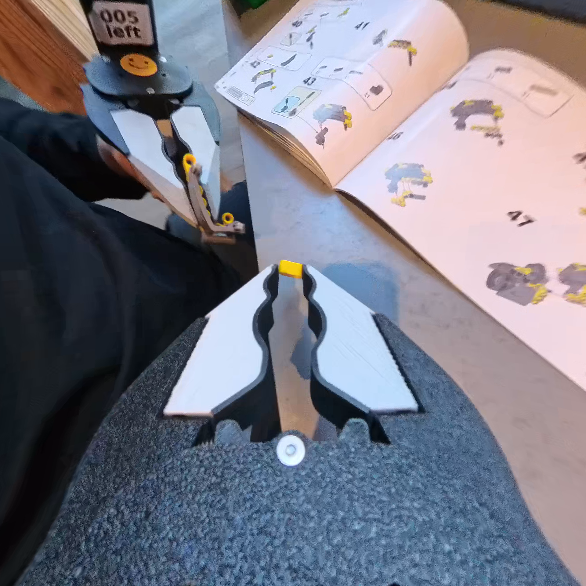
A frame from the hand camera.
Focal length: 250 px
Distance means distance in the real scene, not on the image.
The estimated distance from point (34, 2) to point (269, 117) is 649 millimetres.
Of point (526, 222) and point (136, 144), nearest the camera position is point (526, 222).
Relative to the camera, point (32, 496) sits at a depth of 132 millimetres.
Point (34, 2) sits 445 millimetres from the camera.
